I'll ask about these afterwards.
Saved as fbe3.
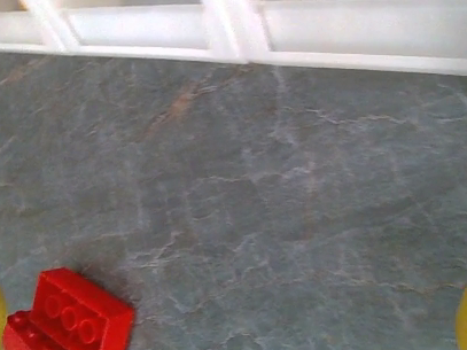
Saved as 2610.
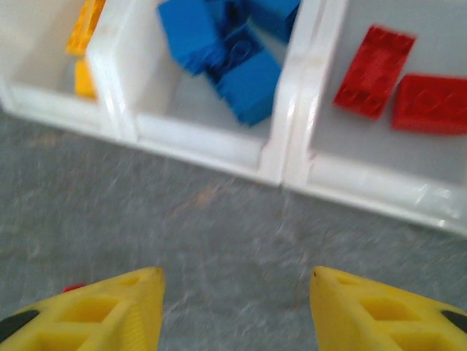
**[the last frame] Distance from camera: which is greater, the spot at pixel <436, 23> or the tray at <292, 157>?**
the spot at pixel <436, 23>

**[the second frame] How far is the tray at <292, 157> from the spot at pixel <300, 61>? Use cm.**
5.1 centimetres

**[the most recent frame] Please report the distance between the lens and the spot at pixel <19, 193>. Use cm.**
25.8 centimetres

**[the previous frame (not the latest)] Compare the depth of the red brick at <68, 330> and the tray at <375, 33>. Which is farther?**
the red brick

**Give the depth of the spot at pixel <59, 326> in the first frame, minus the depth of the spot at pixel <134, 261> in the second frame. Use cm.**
4.8 centimetres

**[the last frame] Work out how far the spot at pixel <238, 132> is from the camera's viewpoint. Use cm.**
22.3 centimetres

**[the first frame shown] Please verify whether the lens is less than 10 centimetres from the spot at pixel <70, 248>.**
no

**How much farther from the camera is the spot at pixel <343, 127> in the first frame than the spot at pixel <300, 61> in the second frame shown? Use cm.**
6.0 centimetres

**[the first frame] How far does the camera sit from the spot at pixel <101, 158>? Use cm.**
28.3 centimetres

